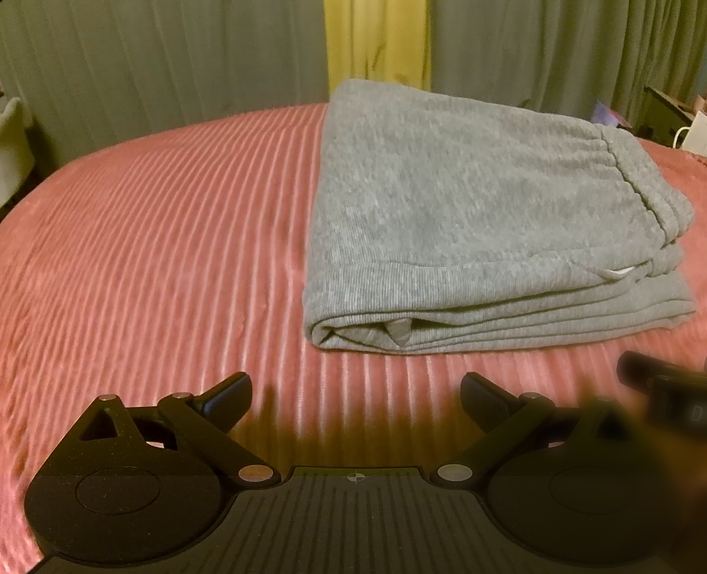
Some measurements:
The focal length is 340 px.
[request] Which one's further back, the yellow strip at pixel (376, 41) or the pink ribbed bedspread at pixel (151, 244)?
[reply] The yellow strip.
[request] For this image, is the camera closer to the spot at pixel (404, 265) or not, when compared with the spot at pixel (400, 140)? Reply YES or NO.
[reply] YES.
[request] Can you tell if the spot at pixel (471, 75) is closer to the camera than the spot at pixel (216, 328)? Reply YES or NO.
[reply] NO.
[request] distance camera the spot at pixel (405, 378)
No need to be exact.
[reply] Approximately 19 cm.
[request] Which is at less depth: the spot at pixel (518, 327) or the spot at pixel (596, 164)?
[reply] The spot at pixel (518, 327).
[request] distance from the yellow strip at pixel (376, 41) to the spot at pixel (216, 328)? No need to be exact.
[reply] Approximately 103 cm.
